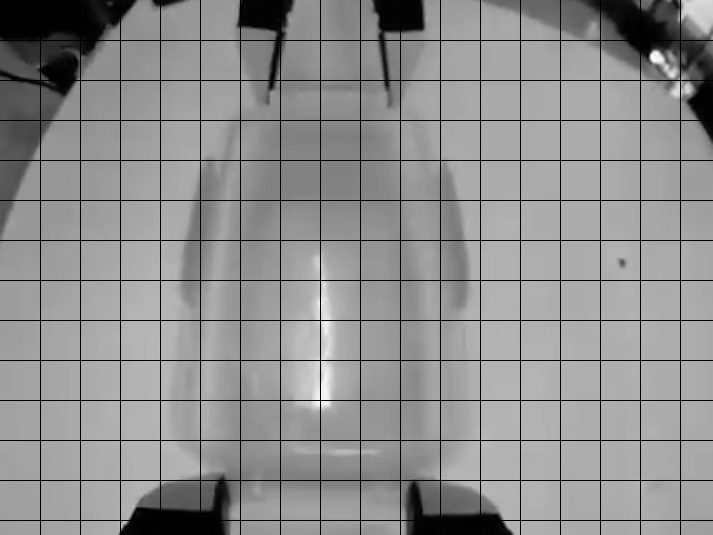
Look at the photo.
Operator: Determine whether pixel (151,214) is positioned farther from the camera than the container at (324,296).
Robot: yes
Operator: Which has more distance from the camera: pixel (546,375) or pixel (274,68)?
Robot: pixel (546,375)
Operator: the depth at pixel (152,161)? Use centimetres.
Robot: about 26.6 cm
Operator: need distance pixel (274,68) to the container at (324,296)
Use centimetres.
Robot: about 12.5 cm
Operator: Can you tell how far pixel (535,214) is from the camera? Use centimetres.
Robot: about 29.2 cm
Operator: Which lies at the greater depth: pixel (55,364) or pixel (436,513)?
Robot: pixel (55,364)
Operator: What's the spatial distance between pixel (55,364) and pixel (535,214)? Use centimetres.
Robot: about 39.7 cm
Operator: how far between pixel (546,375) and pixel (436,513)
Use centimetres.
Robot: about 19.5 cm
